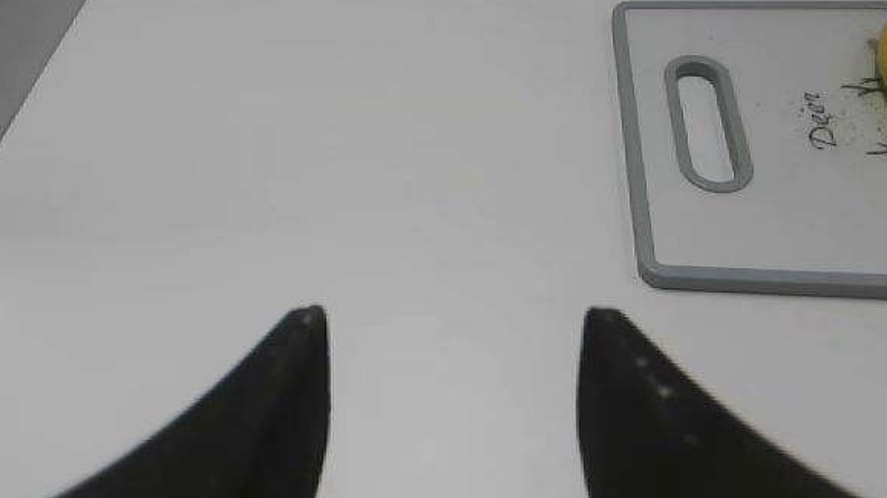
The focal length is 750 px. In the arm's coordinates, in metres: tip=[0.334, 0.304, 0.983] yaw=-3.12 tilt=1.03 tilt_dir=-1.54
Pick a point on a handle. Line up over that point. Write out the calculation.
Handle: pixel (705, 68)
Spot straight below the gripper: below the image
Error right in the image: about 0.162 m
Error up in the image: about 0.301 m
Image right, in the arm's axes = (cos(yaw), sin(yaw)) = (cos(-3.12), sin(-3.12)) = (-1.000, -0.022)
Image up, in the arm's axes = (-sin(yaw), cos(yaw)) = (0.022, -1.000)
Move = error right * image right + error up * image up = 0.162 * (-1.000, -0.022) + 0.301 * (0.022, -1.000) = (-0.155, -0.305) m
Goal = tip + move = (0.334, 0.304) + (-0.155, -0.305) = (0.179, -0.001) m
Length of the move = sqrt((-0.155)^2 + (-0.305)^2) = 0.342 m
Lined up to begin with (within 0.02 m)? 0.342 >= 0.02, so no
